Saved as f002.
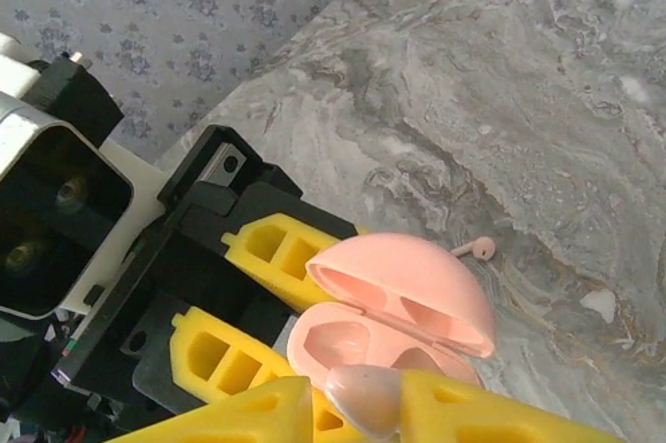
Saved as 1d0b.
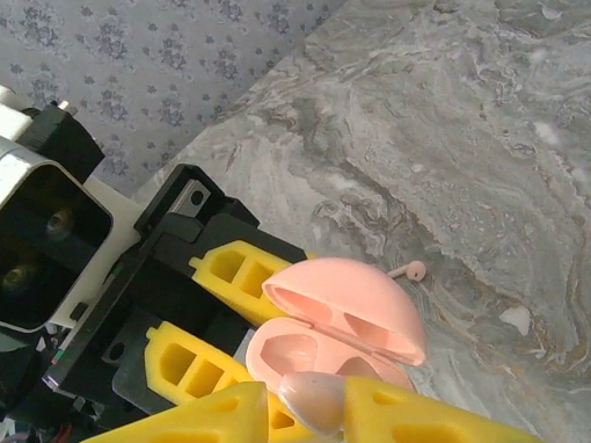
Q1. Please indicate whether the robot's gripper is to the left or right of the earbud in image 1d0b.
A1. left

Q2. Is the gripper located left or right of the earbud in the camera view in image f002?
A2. left

